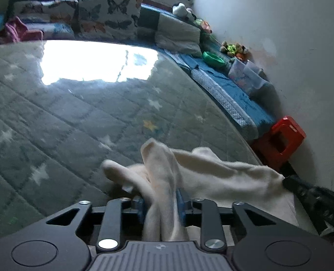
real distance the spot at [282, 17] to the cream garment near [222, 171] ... 2211 millimetres
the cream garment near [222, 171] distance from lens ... 215 millimetres
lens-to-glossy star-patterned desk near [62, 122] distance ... 204 millimetres
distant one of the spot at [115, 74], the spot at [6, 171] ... the spot at [115, 74]
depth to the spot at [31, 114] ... 188 millimetres
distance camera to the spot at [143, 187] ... 150 millimetres
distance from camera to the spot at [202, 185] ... 194 millimetres
